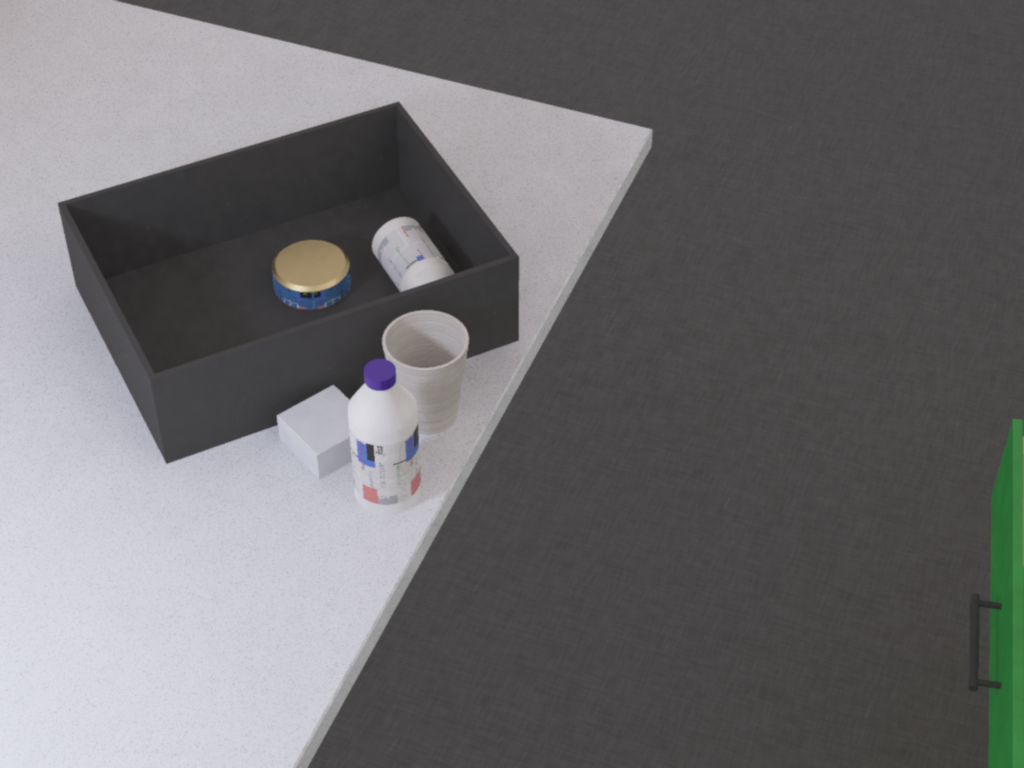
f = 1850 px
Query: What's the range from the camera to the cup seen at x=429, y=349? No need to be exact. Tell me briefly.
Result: It's 6 feet away.
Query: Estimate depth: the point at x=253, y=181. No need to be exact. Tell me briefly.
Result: The depth is 7 feet.
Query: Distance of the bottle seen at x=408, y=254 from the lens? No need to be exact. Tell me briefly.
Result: 7 feet, roughly.
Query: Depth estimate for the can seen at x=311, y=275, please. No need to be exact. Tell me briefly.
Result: The can seen at x=311, y=275 sits about 7 feet away.
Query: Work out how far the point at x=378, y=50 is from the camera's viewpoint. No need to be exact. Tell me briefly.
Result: Depth: 12 feet.
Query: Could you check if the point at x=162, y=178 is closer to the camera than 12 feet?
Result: Yes.
